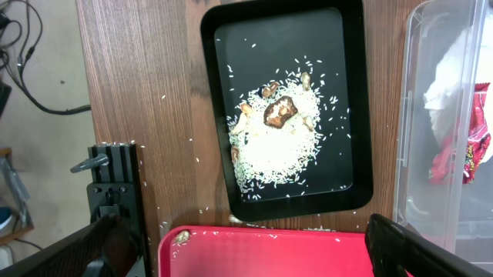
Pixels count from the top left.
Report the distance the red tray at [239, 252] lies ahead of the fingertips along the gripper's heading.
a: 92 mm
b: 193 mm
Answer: b
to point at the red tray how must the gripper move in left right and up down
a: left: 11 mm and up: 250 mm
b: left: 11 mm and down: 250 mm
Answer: b
